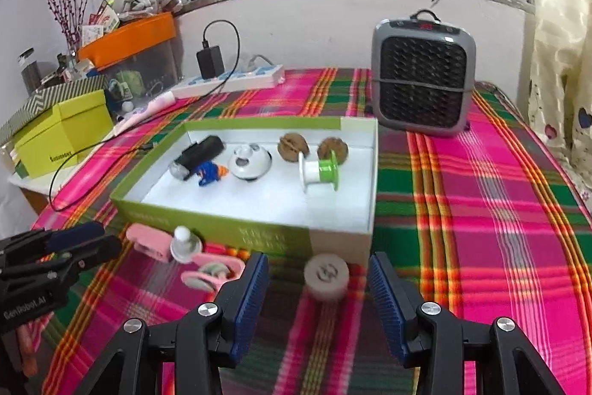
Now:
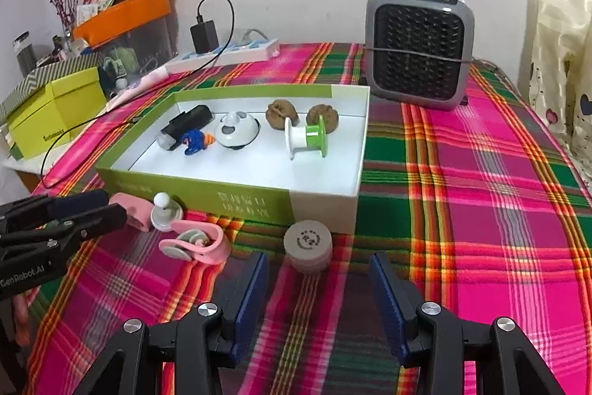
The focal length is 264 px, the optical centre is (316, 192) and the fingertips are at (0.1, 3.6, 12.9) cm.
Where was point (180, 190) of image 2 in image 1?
[198, 223]
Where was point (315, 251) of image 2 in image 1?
[333, 284]
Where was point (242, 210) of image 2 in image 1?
[261, 244]
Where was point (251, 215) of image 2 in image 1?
[270, 249]
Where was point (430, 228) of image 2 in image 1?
[437, 256]
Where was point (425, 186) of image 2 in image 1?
[432, 216]
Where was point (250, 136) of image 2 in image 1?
[263, 168]
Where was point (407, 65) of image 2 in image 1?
[412, 96]
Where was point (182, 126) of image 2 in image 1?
[195, 158]
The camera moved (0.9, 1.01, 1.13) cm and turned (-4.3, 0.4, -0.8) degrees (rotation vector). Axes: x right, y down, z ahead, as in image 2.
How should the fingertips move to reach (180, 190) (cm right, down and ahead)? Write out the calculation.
Match in image 1: (198, 223)
Lens distortion: too large to triangulate
Depth by eye ≈ 16.8 cm
Right of the camera ≈ -9.6 cm
Down from the camera ≈ -0.1 cm
From the fingertips = (right, down, depth) − fingertips = (-9.6, -0.1, 16.8) − (0.1, 3.6, 12.9) = (-9.7, -3.7, 3.9) cm
Between the fingers? no
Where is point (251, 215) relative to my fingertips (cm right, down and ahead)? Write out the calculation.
Match in image 1: (270, 249)
Lens distortion: small
Corrected for the turn = (270, 249) rotated by (4.3, -0.4, 0.8) degrees = (268, 228)
Disparity in x = 268 − 251 = 17 px
Pixels from centre = 268 − 316 = -48 px
Depth = (focal length × move right − pixels from centre × move ahead) / disparity = (264 × 0.9 − (-48) × 1.13) / 17 = (237.6 − (-54.24)) / 17 = 291.84 / 17 = 17.2 cm
Right of the camera ≈ -4.4 cm
Down from the camera ≈ 1.6 cm
From the fingertips = (right, down, depth) − fingertips = (-4.4, 1.6, 17.2) − (0.1, 3.6, 12.9) = (-4.5, -2.0, 4.3) cm
Between the fingers? no
